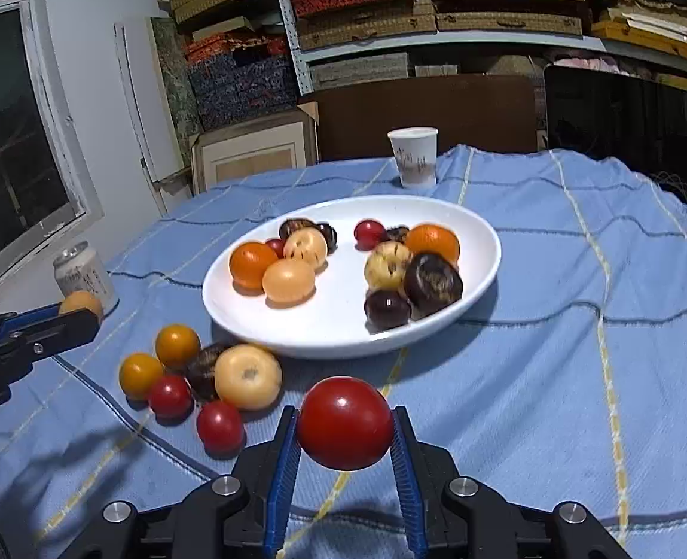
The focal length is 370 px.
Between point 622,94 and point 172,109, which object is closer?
point 622,94

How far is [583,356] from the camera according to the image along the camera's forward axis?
0.20 metres

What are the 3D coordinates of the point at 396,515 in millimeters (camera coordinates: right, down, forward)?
(25, 110, 146)

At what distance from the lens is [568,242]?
1.087ft

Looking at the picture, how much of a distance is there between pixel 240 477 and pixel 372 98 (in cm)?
141.9

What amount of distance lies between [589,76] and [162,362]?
1345 millimetres

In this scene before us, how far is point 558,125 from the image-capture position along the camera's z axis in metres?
1.01

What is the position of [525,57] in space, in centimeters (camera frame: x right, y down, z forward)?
(66.3, -85.1, 106.7)

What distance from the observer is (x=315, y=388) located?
4.32 inches

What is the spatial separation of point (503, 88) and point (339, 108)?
0.62 m

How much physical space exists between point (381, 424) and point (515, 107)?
52.92 inches

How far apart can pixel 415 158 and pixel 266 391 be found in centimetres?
40.2

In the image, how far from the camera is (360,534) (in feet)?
0.46

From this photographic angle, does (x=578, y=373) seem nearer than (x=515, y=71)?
Yes

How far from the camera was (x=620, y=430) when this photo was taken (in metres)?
0.15

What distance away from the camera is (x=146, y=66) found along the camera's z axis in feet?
4.24

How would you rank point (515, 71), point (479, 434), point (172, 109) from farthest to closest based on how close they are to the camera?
point (172, 109), point (515, 71), point (479, 434)

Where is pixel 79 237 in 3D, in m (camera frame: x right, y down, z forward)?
(-1.034, -0.198, 1.177)

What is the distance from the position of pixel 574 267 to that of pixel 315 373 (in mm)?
242

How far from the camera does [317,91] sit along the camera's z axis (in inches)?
52.72

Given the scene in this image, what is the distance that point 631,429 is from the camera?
0.15m

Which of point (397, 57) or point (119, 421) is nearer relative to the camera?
point (119, 421)

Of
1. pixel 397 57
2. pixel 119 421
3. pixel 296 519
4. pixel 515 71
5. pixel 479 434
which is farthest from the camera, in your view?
pixel 397 57
